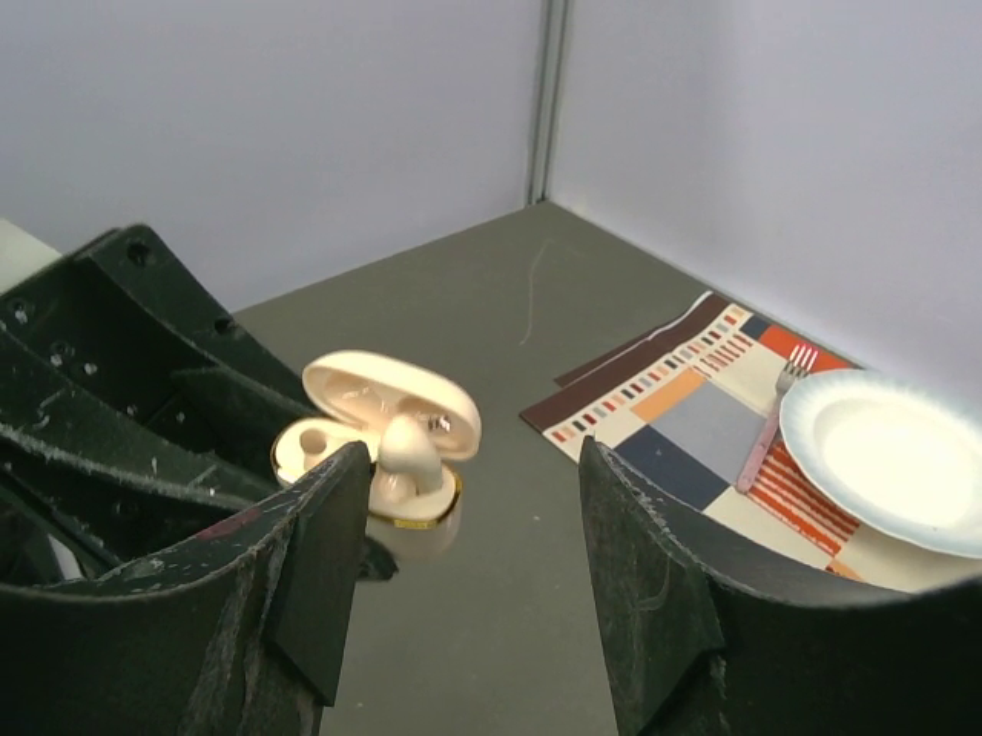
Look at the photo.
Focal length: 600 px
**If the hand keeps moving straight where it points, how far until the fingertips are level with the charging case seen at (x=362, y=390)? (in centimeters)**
2.2 cm

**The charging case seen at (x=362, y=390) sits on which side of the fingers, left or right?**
left

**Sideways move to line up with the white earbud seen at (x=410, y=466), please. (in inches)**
left by 0.6 in

